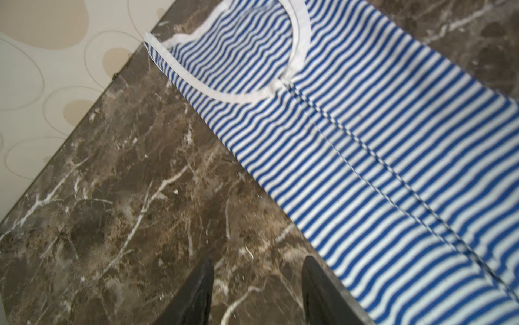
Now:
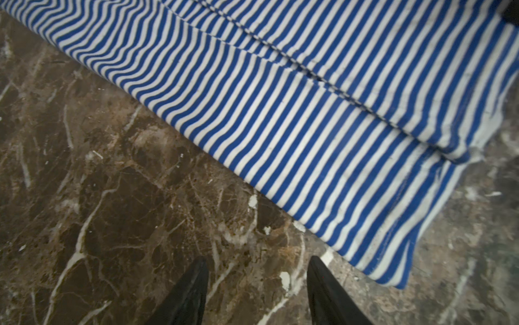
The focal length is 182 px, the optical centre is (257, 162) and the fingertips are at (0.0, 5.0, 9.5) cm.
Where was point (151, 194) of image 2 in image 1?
[292, 308]
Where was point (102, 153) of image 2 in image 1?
[253, 253]
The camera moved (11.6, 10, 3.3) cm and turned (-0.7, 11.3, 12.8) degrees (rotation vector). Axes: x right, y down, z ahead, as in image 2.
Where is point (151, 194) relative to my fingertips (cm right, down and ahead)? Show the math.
Same point in image 1: (292, 308)
Lens distortion: small
Without the rotation = (292, 308) rotated by (0.7, -11.3, -12.8) degrees = (286, 293)
Parallax in x = 286 - 151 = 135 px
Pixels from centre = 286 - 257 = 29 px
Depth = (focal length * move right - pixels from centre * move ahead) / parallax = (182 * 11.6 - 29 * 3.3) / 135 = (2111.2 - 95.7) / 135 = 2015.5 / 135 = 14.9 cm
Right of the camera = (x - centre x) * depth / focal length = (151 - 257) * 14.9 / 182 = -8.7 cm
Down from the camera = (y - centre y) * depth / focal length = (194 - 162) * 14.9 / 182 = 2.6 cm
Offset = (right, down, depth) - fingertips = (-8.7, 2.6, 14.9) - (0.0, 5.0, 9.5) = (-8.7, -2.4, 5.4) cm
Between the fingers? no
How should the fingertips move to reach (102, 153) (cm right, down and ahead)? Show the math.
Same point in image 1: (253, 253)
Lens distortion: small
Without the rotation = (253, 253) rotated by (0.7, -11.3, -12.8) degrees = (237, 254)
Parallax in x = 237 - 102 = 135 px
Pixels from centre = 237 - 257 = -20 px
Depth = (focal length * move right - pixels from centre * move ahead) / parallax = (182 * 11.6 - (-20) * 3.3) / 135 = (2111.2 - (-66)) / 135 = 2177.2 / 135 = 16.1 cm
Right of the camera = (x - centre x) * depth / focal length = (102 - 257) * 16.1 / 182 = -13.7 cm
Down from the camera = (y - centre y) * depth / focal length = (153 - 162) * 16.1 / 182 = -0.8 cm
Offset = (right, down, depth) - fingertips = (-13.7, -0.8, 16.1) - (0.0, 5.0, 9.5) = (-13.7, -5.8, 6.6) cm
Between the fingers? no
